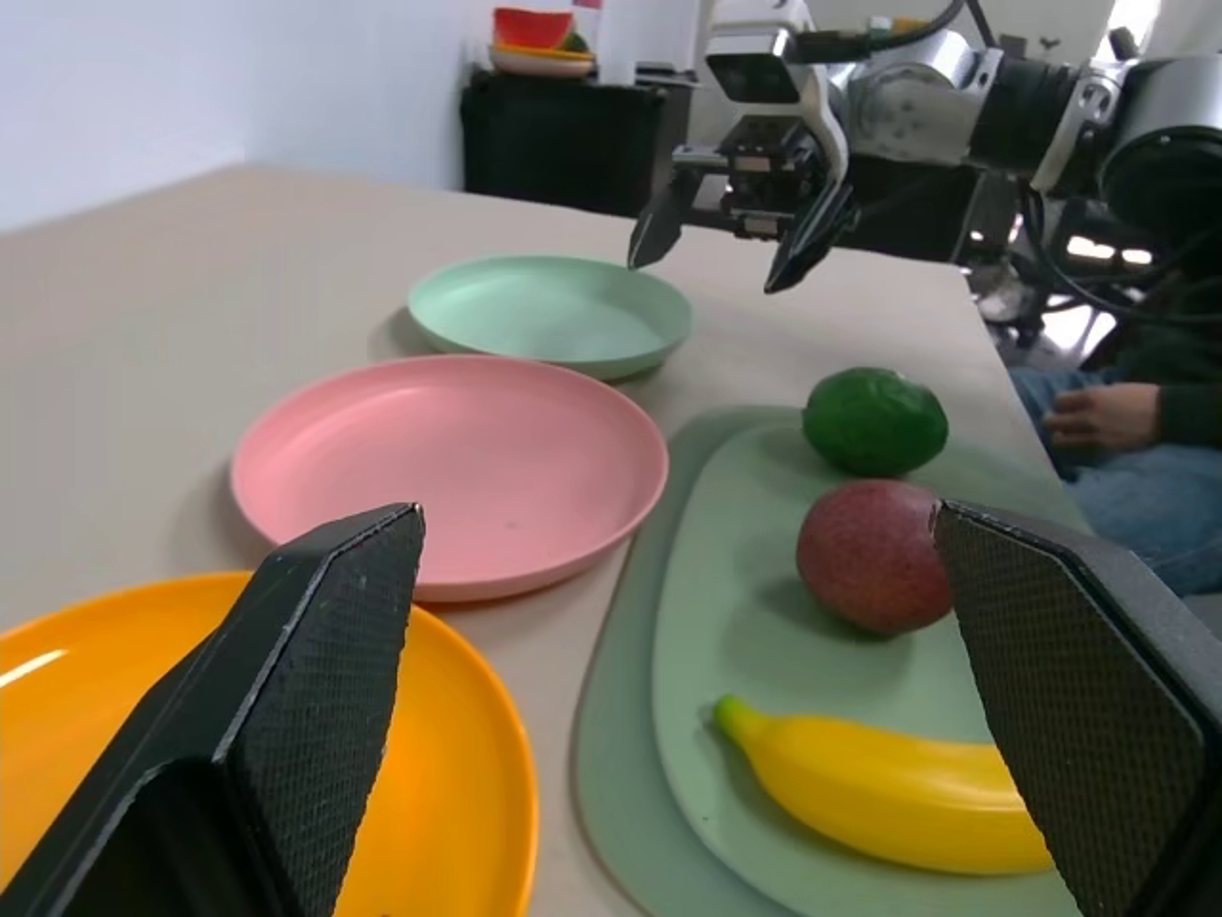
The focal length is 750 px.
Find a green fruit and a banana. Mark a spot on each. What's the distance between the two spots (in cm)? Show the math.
Green fruit: pixel (871, 421), depth ≈ 36.6 cm
Banana: pixel (905, 801), depth ≈ 19.8 cm
Offset in the image plane ≈ 12.1 cm
Depth offset = 36.6 - 19.8 = 16.8 cm
Distance = √(offset in the image plane² + depth offset²) = √(12.1² + 16.8²) = 20.7 cm
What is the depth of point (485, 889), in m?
0.18
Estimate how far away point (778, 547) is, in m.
0.33
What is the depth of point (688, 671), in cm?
26.3
